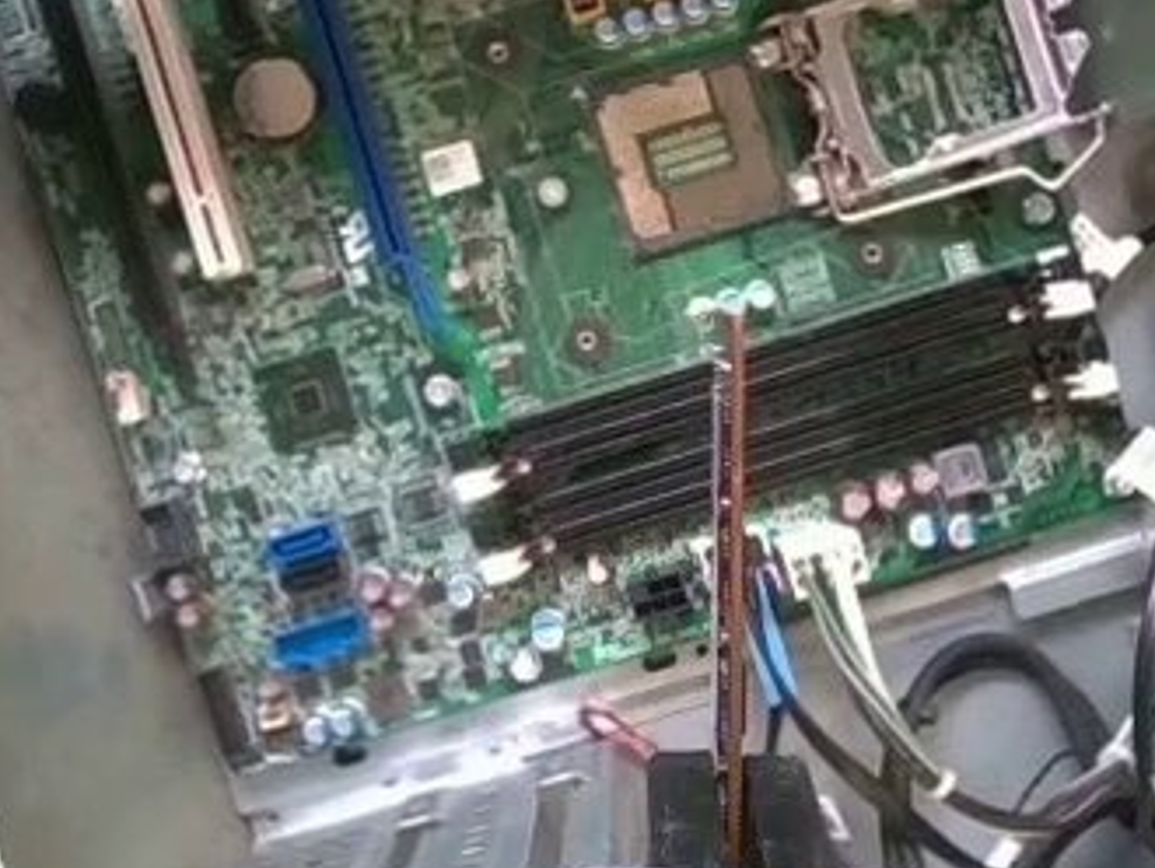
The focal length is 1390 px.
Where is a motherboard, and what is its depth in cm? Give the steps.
Position in the image: (463, 68)
Edge pixels: (71, 289), (1049, 17)
Apparent span = √((1049 − 71)² + (289 − 17)²) = 1015 px
True span ≈ 24.8 cm
Depth = focal length × true span / apparent span = 1390 × 24.8 / 1015 = 34.0 cm
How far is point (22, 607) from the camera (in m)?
0.282
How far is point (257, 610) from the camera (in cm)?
35.1
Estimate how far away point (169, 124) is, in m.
0.331
